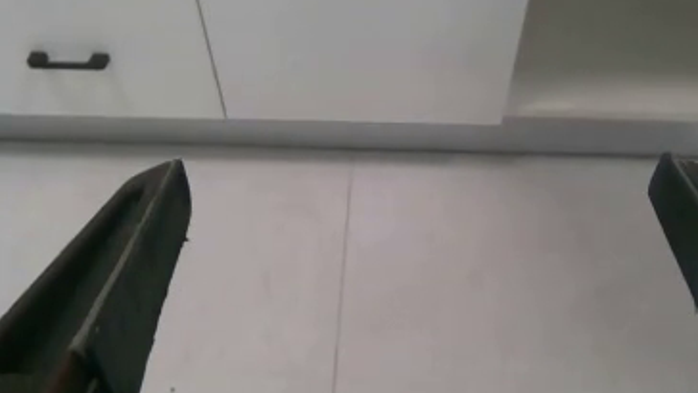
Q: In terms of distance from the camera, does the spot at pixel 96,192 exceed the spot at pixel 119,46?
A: Yep.
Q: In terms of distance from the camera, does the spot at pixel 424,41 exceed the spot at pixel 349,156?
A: Nope.
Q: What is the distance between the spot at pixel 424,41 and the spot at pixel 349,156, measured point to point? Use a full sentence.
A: The actual distance between the spot at pixel 424,41 and the spot at pixel 349,156 is close to 10.3 in.
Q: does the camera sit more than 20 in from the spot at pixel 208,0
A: Yep.
